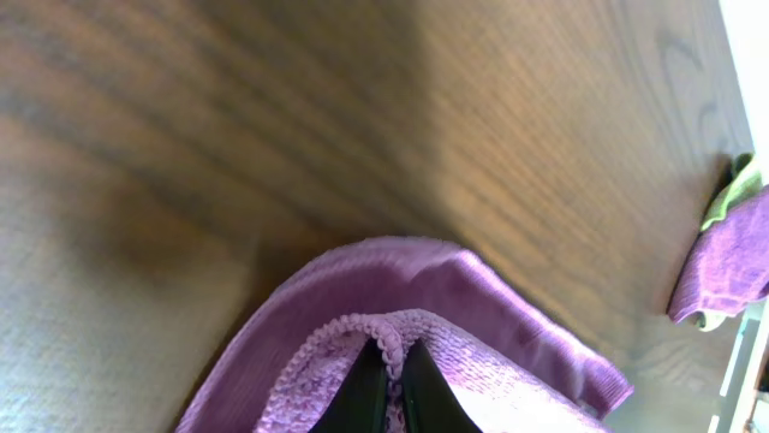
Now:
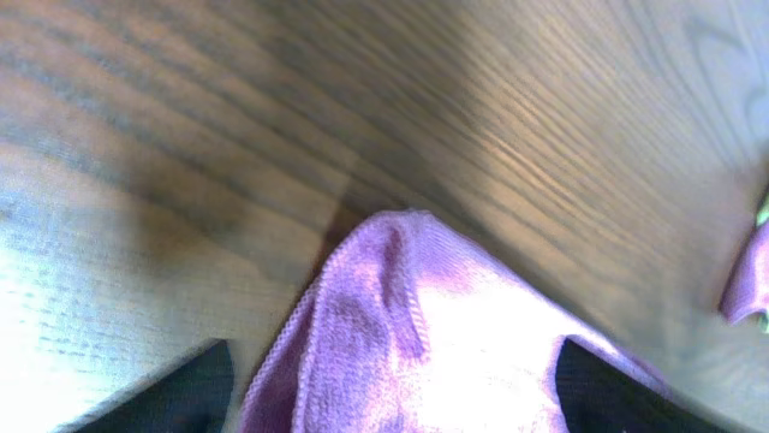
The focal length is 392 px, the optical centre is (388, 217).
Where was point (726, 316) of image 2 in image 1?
[671, 317]
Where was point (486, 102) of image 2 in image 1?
[473, 85]
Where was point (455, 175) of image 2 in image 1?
[441, 159]
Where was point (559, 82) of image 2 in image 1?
[544, 74]
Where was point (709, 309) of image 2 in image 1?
[658, 311]
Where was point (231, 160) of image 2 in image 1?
[199, 119]
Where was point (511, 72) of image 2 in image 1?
[501, 58]
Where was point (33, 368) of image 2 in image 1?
out of view
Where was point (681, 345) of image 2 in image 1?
[633, 344]
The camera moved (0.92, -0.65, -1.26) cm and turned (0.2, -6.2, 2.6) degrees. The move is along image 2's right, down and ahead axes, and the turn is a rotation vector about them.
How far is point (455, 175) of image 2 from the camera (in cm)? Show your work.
Same point in image 1: (441, 159)
Lens distortion: small
With the camera's turn undone = (441, 159) rotated by (-0.2, 6.2, -2.6) degrees = (482, 156)
Parallax in x = 482 - 455 = 27 px
Pixels from centre = 482 - 388 = 94 px
Depth = (focal length × move right - pixels from centre × move ahead) / parallax = (392 × 0.92 - 94 × (-1.26)) / 27 = (360.64 - (-118.44)) / 27 = 479.08 / 27 = 17.7 cm
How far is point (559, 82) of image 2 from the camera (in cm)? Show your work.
Same point in image 1: (544, 74)
Lens distortion: small
With the camera's turn undone = (544, 74) rotated by (-0.2, 6.2, -2.6) degrees = (588, 60)
Parallax in x = 588 - 559 = 29 px
Pixels from centre = 588 - 388 = 200 px
Depth = (focal length × move right - pixels from centre × move ahead) / parallax = (392 × 0.92 - 200 × (-1.26)) / 29 = (360.64 - (-252)) / 29 = 612.64 / 29 = 21.1 cm
